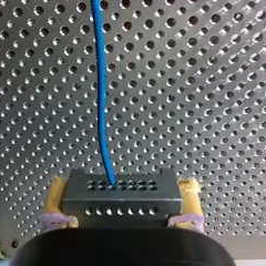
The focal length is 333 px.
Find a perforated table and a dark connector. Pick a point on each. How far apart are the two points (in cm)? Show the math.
Perforated table: at (242, 111), depth ≈ 36.1 cm
Dark connector: at (121, 201), depth ≈ 10.9 cm
Difference in the image plane ≈ 14.2 cm
Depth difference = 36.1 − 10.9 = 25.2 cm
Total distance = √(difference in the image plane² + depth difference²) = √(14.2² + 25.2²) = 28.9 cm
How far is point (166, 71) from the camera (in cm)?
33.8
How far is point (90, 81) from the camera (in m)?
0.350
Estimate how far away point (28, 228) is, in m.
0.514
